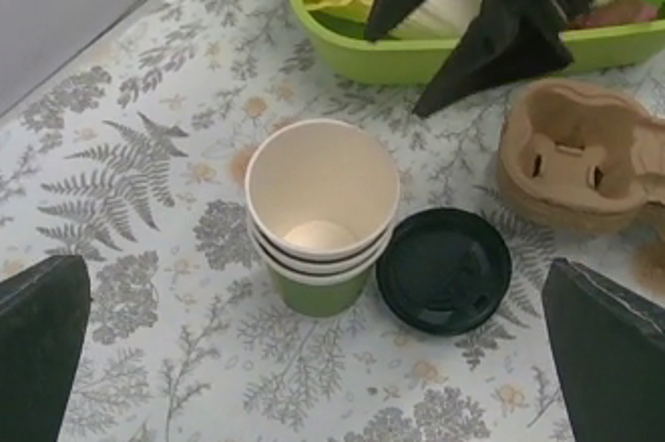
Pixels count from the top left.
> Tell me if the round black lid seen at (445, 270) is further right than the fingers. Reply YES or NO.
YES
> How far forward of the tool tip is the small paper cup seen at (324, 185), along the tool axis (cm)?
Along the tool axis, the small paper cup seen at (324, 185) sits beyond the tool tip by 23.8 cm.
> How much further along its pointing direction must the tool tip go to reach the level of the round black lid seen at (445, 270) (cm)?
In the gripper's forward direction, the gap from the tips to the round black lid seen at (445, 270) measures 23.1 cm.
